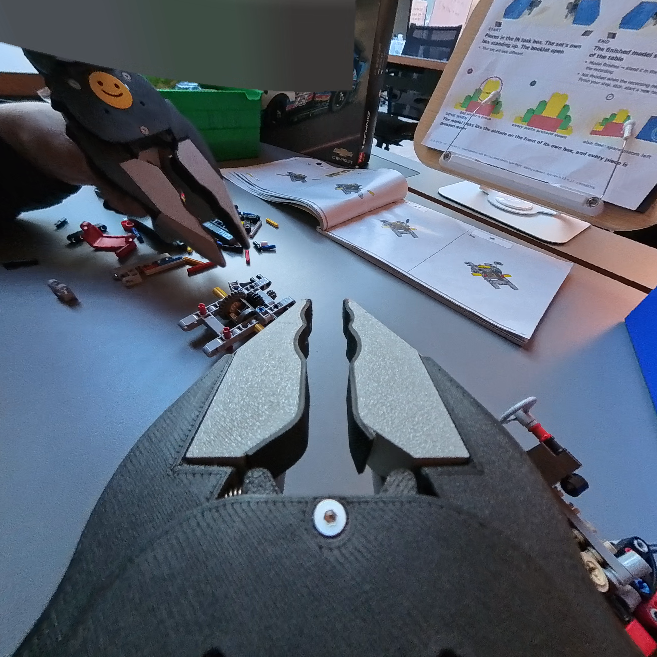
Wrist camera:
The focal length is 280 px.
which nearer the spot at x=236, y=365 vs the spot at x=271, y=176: the spot at x=236, y=365
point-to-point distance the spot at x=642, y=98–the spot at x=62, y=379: 623 mm
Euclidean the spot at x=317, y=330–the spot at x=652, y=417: 271 mm
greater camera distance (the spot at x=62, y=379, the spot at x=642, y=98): the spot at x=642, y=98
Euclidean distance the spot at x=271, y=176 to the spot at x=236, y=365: 484 mm
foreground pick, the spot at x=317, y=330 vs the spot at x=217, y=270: the spot at x=317, y=330
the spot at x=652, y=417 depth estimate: 214 mm
